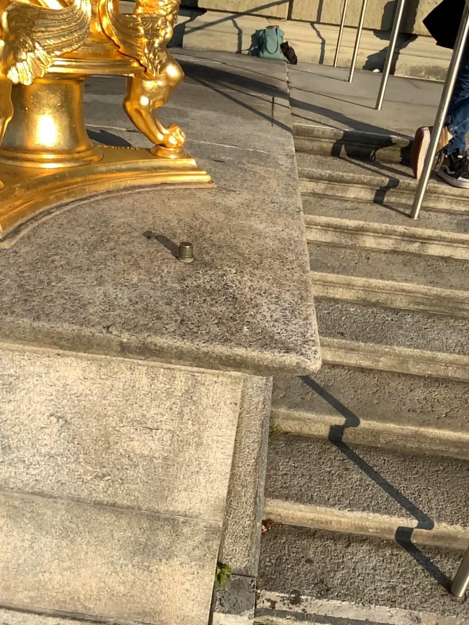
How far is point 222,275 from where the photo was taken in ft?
3.66

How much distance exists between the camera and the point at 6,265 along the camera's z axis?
106cm

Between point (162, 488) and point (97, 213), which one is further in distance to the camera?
point (97, 213)

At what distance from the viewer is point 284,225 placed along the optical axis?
1.42 meters

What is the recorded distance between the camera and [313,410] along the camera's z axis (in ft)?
6.73

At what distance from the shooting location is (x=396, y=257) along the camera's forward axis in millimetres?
2562

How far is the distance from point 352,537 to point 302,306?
1136 millimetres

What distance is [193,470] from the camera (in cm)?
119

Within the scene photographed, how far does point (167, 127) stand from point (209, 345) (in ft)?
3.37

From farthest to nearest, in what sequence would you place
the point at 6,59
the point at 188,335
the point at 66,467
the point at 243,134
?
the point at 243,134 > the point at 66,467 > the point at 6,59 > the point at 188,335

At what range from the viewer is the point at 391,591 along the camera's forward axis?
1673 millimetres

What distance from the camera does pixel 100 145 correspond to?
5.22ft

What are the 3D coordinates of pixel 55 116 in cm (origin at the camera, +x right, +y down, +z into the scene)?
(-44, -49, 137)

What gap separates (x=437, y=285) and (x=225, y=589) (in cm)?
156

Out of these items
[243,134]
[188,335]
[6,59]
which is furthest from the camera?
[243,134]

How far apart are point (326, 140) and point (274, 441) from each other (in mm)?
1742

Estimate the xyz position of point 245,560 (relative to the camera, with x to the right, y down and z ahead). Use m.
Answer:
(0.03, 0.73, 1.64)

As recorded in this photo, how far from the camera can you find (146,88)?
1.44 meters

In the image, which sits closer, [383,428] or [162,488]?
[162,488]

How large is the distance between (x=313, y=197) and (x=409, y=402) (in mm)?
1194

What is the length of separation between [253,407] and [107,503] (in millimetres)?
395

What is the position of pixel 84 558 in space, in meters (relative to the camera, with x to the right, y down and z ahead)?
(-0.37, 0.60, 1.36)

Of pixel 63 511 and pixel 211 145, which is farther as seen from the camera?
pixel 211 145
